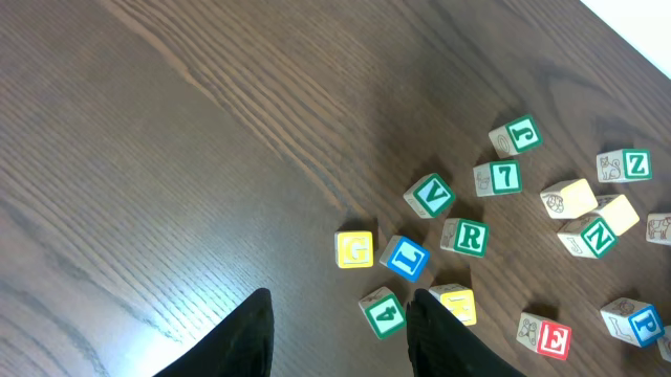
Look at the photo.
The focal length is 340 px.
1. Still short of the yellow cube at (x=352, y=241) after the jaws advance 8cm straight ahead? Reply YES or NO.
YES
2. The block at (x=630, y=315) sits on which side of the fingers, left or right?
Right
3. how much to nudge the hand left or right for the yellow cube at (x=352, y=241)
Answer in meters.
0.013m right
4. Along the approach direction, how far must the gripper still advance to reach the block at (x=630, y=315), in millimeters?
158mm
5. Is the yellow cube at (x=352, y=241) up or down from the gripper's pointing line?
Down
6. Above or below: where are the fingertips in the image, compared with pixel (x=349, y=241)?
Below
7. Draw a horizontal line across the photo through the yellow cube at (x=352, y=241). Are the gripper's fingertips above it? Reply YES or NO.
NO
